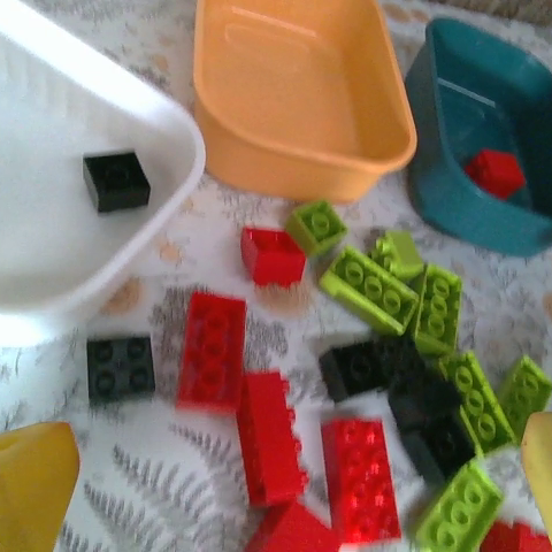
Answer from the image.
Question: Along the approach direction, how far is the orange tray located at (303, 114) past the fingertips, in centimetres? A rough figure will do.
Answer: About 35 cm.

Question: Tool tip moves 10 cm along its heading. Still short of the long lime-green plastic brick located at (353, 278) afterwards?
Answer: yes

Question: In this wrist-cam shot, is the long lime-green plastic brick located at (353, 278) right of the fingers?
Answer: yes

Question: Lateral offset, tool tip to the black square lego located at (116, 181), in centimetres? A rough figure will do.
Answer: Probably 11 cm left.

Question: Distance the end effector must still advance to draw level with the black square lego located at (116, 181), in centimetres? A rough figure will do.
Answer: Approx. 20 cm.

